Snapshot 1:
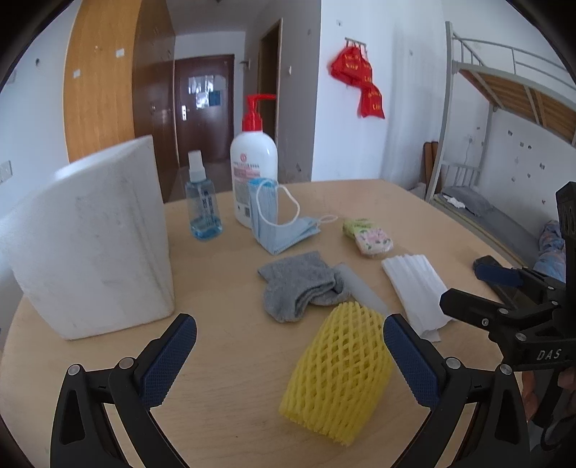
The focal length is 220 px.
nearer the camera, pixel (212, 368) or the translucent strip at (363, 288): Pixel (212, 368)
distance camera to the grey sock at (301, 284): 8.6 inches
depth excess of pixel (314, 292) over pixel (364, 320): 2.0 inches
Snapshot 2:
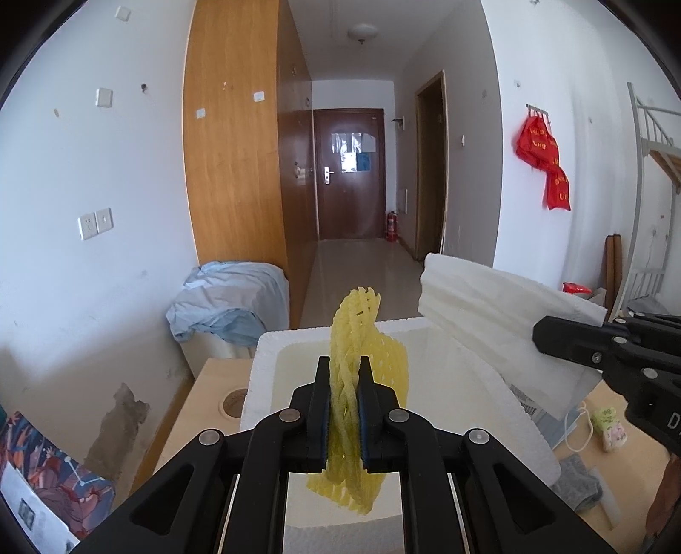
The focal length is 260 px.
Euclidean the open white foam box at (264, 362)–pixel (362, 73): 157.6 inches
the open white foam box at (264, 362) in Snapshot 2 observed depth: 7.3 inches
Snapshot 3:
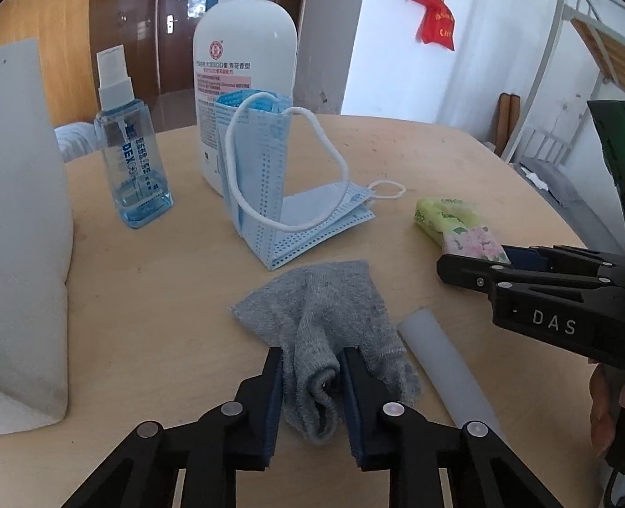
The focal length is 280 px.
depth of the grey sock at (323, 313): 4.7 inches
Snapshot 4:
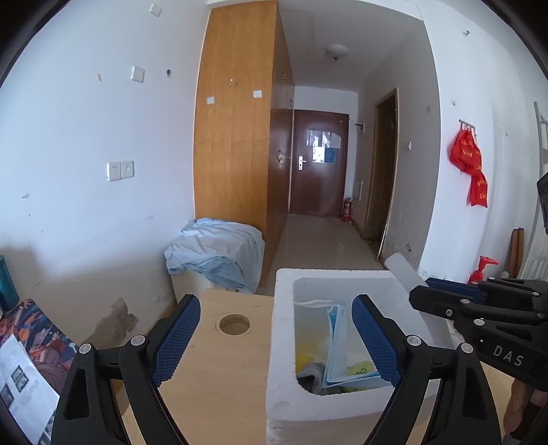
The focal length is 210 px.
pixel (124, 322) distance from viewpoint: 32.7 inches
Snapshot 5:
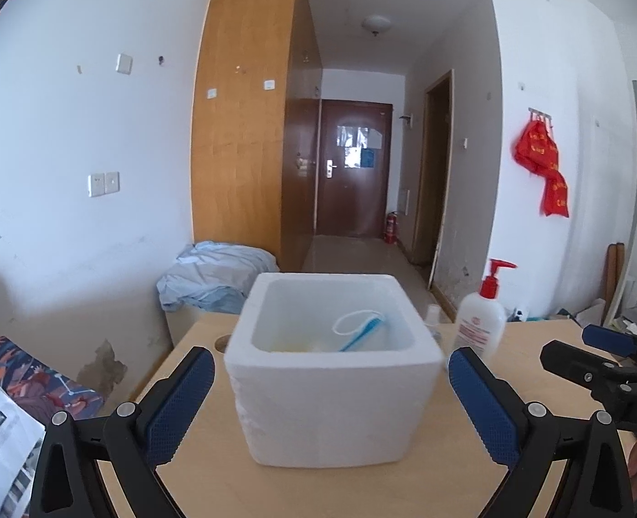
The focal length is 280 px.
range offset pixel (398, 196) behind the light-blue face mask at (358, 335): 140.8 inches
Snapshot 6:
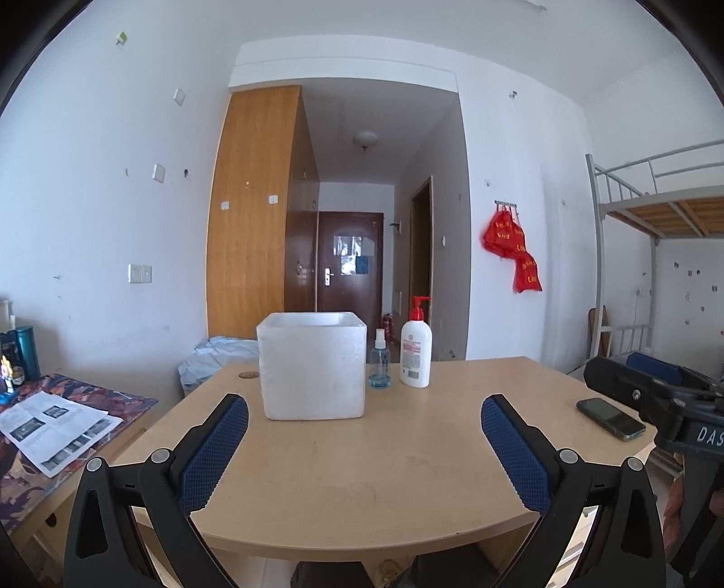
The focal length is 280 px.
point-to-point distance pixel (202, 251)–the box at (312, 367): 66.0 inches
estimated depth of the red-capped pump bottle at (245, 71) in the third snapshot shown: 5.0 inches
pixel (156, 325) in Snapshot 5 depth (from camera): 50.2 inches
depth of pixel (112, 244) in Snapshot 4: 30.6 inches
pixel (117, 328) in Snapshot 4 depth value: 30.6 inches
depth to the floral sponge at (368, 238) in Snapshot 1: 11.4 inches
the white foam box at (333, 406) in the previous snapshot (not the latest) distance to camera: 8.1 inches
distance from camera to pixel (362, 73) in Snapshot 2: 104.2 inches
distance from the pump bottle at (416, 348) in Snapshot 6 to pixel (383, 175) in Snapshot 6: 152.0 inches
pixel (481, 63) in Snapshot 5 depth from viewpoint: 52.2 inches
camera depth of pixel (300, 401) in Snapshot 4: 3.8 inches
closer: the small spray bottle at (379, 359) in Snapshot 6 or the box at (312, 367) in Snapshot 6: The box
